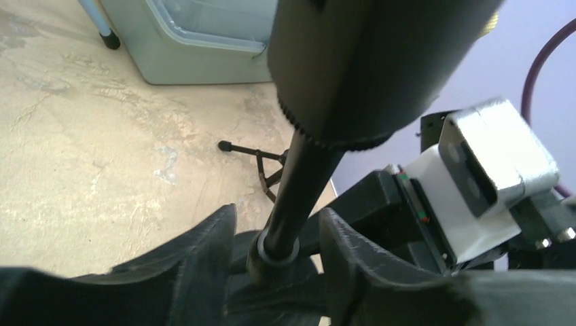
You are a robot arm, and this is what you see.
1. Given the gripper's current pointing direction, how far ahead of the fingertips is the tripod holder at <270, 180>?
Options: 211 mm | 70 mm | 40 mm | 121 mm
211 mm
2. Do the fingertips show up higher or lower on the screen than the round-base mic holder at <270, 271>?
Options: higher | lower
higher
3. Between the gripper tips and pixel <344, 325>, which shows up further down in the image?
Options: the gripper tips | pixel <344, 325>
pixel <344, 325>
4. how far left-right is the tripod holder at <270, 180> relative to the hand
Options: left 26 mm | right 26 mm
left 26 mm
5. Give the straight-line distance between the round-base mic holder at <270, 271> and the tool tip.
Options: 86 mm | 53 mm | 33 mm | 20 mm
33 mm
